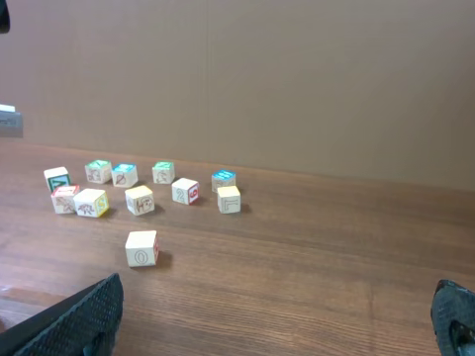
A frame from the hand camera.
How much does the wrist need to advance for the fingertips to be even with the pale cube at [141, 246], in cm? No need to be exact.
Roughly 22 centimetres.
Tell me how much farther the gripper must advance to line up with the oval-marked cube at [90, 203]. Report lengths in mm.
Roughly 317 millimetres.
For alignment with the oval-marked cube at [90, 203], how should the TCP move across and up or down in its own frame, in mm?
264 millimetres to the left and 147 millimetres down.
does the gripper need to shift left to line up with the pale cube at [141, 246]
Yep.
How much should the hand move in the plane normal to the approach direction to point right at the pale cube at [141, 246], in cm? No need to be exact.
16 centimetres to the left and 15 centimetres down.
